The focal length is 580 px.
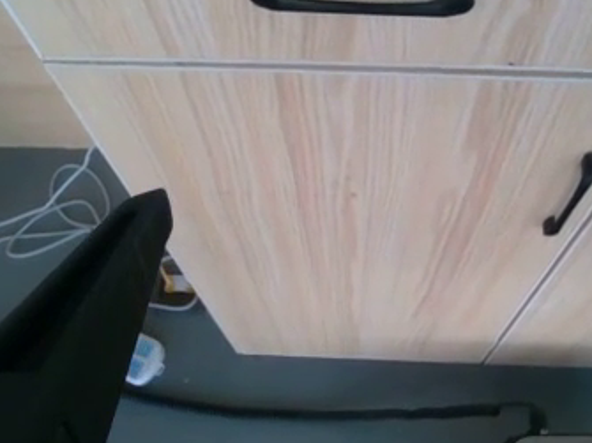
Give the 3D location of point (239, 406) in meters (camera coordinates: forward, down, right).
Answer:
(1.043, 0.323, -0.092)

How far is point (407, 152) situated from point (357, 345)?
53.9 centimetres

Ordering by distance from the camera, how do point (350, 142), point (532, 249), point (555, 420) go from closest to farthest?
point (350, 142)
point (532, 249)
point (555, 420)

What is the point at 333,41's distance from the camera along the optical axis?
14.77 inches

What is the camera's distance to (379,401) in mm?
1021

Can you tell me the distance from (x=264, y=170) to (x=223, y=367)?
2.125ft

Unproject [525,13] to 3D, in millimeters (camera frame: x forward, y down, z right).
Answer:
(336, -123, 137)

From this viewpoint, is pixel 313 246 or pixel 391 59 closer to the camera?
pixel 391 59

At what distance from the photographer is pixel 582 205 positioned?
518mm

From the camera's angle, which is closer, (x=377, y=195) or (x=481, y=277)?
(x=377, y=195)

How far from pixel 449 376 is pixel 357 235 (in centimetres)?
53.5

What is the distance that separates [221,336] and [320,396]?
214mm

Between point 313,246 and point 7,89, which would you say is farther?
point 7,89

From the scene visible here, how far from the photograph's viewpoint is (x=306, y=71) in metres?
0.401

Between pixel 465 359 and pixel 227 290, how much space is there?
1.510 feet

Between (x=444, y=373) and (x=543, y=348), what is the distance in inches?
7.40

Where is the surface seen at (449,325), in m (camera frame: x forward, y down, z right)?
(0.838, 0.151, 0.228)

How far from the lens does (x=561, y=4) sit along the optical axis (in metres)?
0.328

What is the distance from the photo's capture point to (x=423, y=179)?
0.504 meters

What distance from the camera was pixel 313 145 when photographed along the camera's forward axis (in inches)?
18.73

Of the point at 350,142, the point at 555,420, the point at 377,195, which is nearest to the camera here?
the point at 350,142

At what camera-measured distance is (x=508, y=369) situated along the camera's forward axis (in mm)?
1016

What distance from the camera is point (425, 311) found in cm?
79.2
